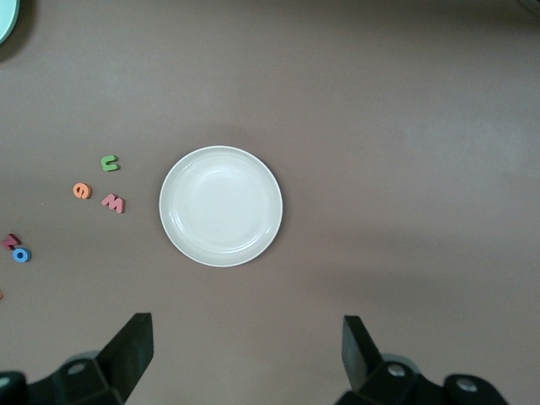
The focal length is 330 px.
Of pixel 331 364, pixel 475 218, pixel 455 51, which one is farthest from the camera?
pixel 331 364

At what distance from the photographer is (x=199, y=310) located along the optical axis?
22.91 inches

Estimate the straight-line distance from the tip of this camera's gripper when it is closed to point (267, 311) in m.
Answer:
0.439

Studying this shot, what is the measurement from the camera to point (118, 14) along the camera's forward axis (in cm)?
50.3

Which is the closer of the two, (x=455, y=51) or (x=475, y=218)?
(x=455, y=51)

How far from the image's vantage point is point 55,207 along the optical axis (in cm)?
55.3

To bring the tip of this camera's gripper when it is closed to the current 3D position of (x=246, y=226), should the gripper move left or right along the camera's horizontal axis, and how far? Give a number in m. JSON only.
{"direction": "left", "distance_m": 0.032}

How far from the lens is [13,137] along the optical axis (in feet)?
1.753

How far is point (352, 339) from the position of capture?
5.05 inches

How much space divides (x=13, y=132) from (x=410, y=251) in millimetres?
695

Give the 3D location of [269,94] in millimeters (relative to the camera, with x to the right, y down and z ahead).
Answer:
(-4, -174, 522)

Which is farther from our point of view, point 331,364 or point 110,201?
point 331,364

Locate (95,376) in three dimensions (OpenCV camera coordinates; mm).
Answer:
(-56, 55, 103)

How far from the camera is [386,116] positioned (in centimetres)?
52.7

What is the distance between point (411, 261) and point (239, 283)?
0.993ft

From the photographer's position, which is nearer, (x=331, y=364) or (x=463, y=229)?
(x=463, y=229)

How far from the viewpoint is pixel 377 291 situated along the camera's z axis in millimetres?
575

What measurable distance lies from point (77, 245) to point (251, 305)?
1.051ft

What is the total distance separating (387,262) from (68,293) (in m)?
0.567

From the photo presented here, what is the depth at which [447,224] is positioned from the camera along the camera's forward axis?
0.555 meters

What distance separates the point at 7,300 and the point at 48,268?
0.331ft

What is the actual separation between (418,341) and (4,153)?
31.00 inches

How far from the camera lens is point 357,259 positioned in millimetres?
566

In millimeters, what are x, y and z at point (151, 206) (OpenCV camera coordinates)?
(-204, 4, 552)

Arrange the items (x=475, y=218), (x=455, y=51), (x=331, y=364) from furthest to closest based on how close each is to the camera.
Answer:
(x=331, y=364) → (x=475, y=218) → (x=455, y=51)

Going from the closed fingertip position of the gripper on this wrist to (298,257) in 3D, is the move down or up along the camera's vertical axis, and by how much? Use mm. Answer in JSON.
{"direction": "down", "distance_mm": 33}

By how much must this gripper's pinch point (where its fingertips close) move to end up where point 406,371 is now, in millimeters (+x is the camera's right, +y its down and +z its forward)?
(54, -6, -61)
